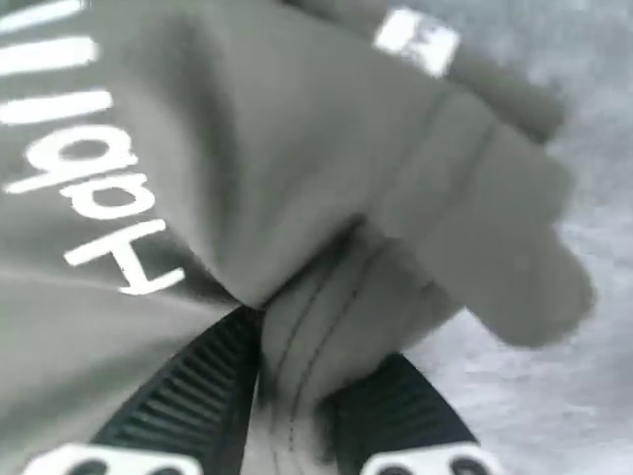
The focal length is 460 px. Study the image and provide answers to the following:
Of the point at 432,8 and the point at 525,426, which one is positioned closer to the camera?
the point at 432,8

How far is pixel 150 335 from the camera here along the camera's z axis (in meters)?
0.13

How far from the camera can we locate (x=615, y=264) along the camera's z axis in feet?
0.39

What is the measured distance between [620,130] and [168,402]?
0.353ft

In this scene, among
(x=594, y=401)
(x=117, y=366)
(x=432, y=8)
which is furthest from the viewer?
(x=594, y=401)

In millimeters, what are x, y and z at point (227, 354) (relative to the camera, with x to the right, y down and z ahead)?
(-20, 27, 106)

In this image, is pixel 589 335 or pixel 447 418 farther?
pixel 589 335

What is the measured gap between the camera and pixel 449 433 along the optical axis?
83mm

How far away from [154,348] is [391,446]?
81 mm

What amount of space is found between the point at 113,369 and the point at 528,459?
16.9 centimetres

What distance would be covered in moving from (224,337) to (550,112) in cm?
8.7

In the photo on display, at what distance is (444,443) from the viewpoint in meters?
0.08

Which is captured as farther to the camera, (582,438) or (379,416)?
(582,438)

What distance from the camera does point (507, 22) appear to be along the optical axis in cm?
8.2

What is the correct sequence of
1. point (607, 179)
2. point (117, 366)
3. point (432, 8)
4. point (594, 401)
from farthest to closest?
point (594, 401) > point (117, 366) > point (607, 179) > point (432, 8)

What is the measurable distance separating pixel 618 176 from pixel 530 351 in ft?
0.21

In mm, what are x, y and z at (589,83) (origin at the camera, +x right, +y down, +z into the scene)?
(53, -30, 89)

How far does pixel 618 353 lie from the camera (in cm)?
14.5

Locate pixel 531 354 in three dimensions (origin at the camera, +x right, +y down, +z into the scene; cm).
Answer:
(6.9, 3.7, 14.6)

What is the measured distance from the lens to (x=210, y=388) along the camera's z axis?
0.313ft

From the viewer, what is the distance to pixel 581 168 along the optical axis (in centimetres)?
10.0

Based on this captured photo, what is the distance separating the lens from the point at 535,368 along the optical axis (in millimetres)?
151

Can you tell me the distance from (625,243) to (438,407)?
0.07m
